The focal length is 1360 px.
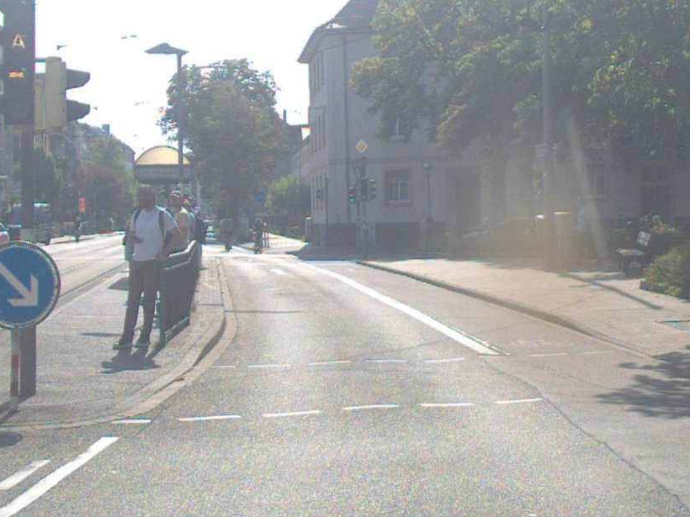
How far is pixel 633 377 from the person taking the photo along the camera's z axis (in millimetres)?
13473

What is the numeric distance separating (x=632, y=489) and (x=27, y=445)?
14.1ft

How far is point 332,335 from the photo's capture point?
18259mm

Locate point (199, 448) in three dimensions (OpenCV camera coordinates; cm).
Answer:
(-99, 123, 928)

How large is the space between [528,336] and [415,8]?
39976 mm

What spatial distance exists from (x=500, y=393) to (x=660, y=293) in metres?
11.5

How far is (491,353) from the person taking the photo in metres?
15.9

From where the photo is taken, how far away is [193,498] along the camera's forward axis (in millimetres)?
7596

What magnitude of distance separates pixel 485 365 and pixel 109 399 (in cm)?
481

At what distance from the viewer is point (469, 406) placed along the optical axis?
11328mm

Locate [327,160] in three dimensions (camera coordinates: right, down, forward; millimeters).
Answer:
(-856, -4646, 67512)

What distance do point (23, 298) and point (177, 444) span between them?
204cm

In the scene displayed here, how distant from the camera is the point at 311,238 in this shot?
73763 millimetres

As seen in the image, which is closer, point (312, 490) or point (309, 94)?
point (312, 490)

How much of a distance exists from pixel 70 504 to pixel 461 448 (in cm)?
283

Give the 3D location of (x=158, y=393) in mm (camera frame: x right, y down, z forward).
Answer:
(-1628, 1128, 11955)

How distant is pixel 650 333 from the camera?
1810 centimetres

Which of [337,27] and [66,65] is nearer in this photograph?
[66,65]

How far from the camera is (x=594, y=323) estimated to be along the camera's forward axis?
19.4m

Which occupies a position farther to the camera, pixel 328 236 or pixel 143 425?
pixel 328 236

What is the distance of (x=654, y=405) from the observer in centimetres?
1136

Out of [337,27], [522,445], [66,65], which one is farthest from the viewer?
[337,27]

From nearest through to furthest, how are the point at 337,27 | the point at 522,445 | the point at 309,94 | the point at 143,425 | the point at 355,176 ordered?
the point at 522,445
the point at 143,425
the point at 355,176
the point at 337,27
the point at 309,94
